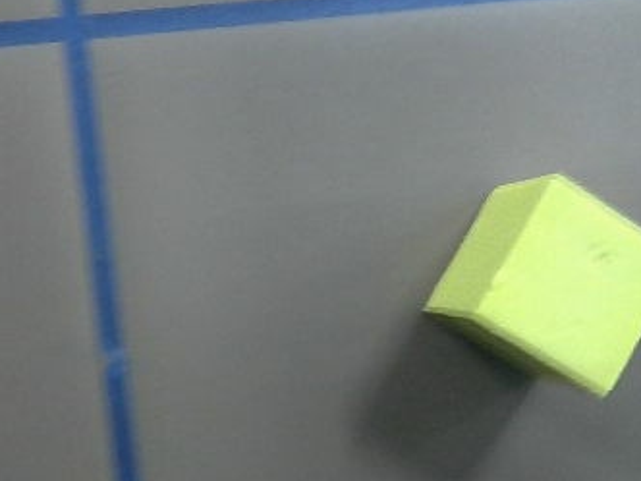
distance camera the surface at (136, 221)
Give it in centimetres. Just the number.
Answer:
36.2
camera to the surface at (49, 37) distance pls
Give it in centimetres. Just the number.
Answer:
35.8
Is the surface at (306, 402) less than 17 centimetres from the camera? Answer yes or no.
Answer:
no
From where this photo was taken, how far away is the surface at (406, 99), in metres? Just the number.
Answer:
0.387
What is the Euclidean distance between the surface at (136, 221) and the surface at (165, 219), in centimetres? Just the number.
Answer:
1.2
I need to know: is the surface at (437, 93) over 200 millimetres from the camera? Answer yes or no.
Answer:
yes
